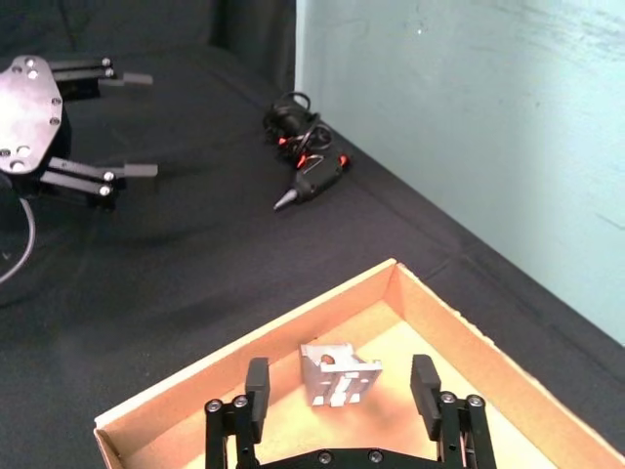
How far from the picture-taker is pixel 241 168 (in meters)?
0.401

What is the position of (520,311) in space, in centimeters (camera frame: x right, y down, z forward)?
(16.9, 6.1, 30.8)

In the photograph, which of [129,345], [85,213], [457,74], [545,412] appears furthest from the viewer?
[457,74]

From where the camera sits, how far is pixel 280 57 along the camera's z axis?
2.805ft

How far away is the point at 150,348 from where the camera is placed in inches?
9.61

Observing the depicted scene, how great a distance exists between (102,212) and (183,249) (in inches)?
3.31

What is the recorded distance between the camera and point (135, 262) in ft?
0.962

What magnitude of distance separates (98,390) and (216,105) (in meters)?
0.382

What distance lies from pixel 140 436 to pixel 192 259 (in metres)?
0.137

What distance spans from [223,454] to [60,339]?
0.577ft

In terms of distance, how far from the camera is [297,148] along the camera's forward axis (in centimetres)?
39.1

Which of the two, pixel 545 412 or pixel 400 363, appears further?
pixel 400 363

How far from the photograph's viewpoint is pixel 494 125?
0.601 m

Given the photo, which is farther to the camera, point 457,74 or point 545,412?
point 457,74

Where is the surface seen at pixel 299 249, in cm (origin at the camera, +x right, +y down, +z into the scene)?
(-1.0, 1.2, 32.8)

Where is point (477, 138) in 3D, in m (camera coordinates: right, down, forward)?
(0.273, -0.161, 0.633)

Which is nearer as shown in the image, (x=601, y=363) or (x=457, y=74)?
(x=601, y=363)

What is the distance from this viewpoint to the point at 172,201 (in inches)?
13.75

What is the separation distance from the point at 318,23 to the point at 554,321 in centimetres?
80.5

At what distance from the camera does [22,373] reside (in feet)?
0.728

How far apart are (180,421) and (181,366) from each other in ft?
0.114

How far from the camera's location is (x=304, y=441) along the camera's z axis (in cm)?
21.5

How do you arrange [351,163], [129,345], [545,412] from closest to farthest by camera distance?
[545,412] < [129,345] < [351,163]
